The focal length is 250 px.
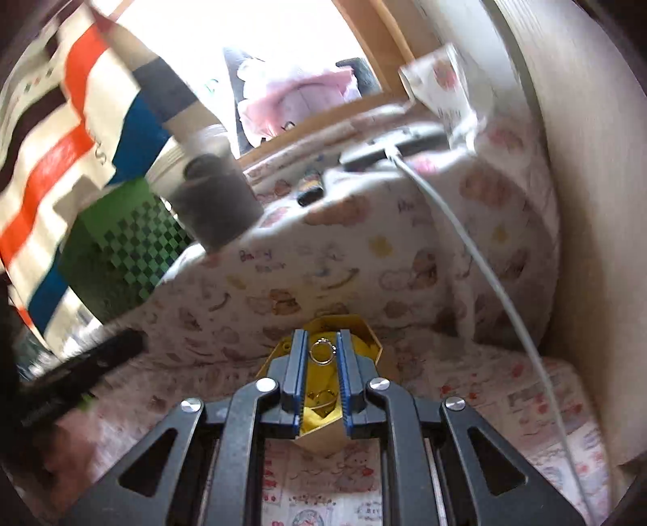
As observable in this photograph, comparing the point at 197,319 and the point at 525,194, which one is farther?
the point at 197,319

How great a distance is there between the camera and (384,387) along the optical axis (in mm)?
77

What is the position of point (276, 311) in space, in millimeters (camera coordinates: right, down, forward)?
(-44, 37, 238)

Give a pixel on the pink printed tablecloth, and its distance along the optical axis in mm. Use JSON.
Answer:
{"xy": [324, 263], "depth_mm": 191}

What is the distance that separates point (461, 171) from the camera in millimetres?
137

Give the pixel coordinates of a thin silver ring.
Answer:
[322,353]

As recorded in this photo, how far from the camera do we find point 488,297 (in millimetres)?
201

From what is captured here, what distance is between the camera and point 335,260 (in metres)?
0.188

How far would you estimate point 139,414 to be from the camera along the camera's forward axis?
276mm

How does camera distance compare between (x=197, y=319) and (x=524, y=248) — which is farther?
(x=197, y=319)

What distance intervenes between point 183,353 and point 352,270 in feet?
0.948

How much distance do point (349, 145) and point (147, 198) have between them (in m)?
0.265

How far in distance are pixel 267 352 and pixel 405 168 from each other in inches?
9.55

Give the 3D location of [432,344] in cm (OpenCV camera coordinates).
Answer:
(10.2, 6.5, 20.5)

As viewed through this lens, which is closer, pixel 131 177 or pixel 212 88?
pixel 131 177

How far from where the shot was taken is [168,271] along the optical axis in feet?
0.857

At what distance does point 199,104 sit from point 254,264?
160 mm

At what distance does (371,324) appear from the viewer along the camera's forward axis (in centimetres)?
23.4

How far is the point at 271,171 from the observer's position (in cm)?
26.3
